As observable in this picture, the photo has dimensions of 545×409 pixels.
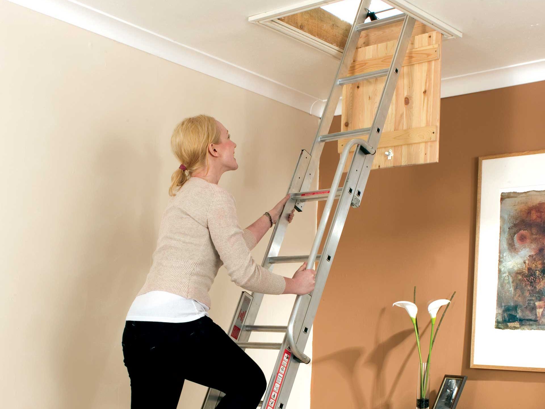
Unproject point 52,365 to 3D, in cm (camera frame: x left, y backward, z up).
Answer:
(94, -248, -69)

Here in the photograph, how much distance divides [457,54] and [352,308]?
1.58 metres

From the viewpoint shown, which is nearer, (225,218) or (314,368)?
(225,218)

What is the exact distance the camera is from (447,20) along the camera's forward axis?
2.59 metres

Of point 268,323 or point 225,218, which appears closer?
point 225,218

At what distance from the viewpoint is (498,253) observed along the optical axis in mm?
2969

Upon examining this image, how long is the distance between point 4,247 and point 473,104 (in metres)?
2.47

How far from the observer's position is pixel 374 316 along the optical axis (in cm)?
340

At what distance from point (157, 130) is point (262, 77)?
0.81 meters

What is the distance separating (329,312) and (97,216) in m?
1.64

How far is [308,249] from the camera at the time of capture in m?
3.80

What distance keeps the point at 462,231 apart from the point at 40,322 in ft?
7.07

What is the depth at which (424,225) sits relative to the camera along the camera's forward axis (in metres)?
3.29

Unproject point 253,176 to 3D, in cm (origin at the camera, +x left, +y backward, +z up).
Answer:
(11, -343, 16)

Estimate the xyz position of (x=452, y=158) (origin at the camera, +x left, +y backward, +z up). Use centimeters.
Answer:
(-101, -324, 26)

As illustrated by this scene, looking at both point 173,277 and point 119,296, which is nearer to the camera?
point 173,277

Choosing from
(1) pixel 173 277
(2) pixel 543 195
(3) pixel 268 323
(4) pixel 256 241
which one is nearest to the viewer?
(1) pixel 173 277

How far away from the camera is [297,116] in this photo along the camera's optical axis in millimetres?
3754

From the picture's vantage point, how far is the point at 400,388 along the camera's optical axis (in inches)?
127

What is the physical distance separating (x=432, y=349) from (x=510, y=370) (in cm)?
42

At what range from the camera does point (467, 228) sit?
3.12 m

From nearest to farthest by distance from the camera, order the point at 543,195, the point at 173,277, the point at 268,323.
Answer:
1. the point at 173,277
2. the point at 543,195
3. the point at 268,323

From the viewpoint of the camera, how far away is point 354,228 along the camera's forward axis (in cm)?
361
